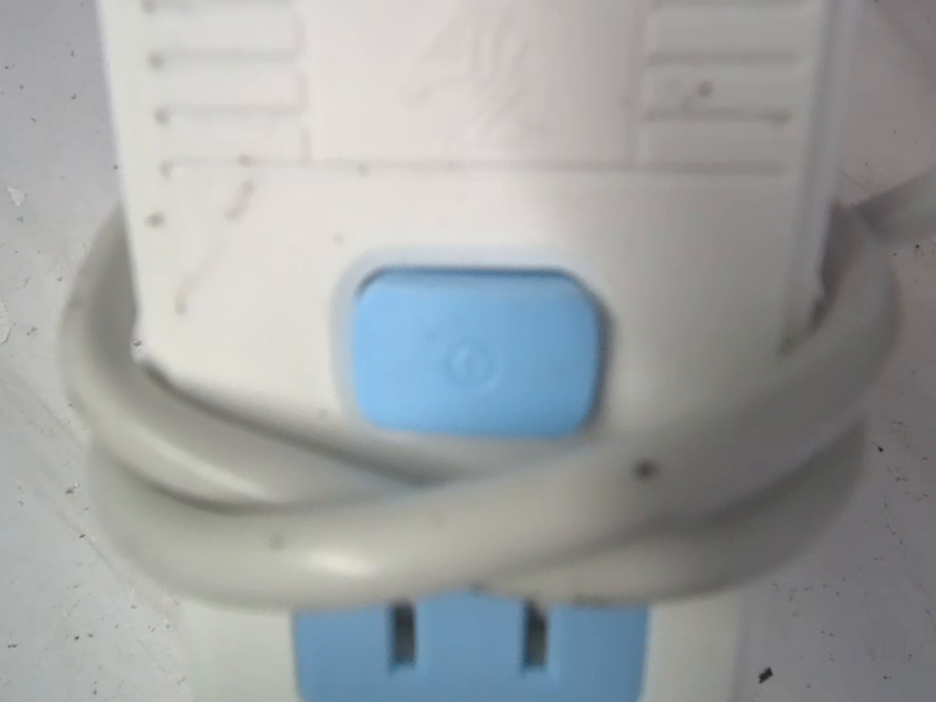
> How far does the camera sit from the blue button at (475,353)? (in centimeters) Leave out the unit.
5.3
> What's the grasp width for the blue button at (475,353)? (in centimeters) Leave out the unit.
1.4
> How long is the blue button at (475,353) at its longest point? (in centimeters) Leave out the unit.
2.2
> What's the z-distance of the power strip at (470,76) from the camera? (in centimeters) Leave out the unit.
4.8
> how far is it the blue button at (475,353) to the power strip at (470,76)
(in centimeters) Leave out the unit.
2.1
